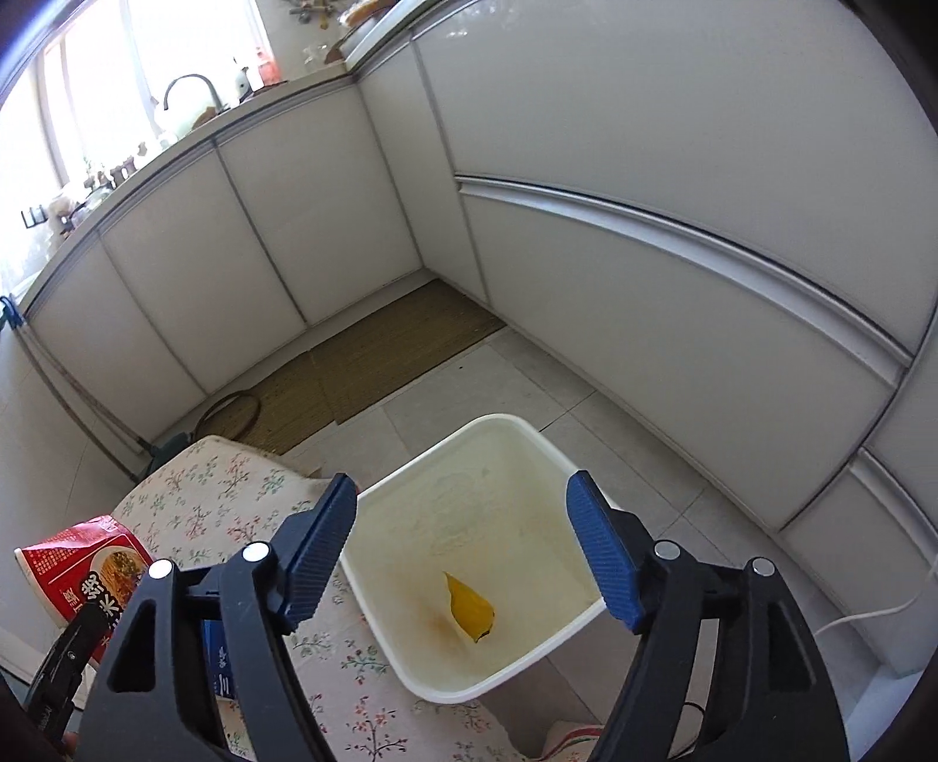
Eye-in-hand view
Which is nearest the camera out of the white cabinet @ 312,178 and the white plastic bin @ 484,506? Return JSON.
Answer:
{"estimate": "white plastic bin"}
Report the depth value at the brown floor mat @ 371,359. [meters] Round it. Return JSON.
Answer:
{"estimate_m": 0.97}
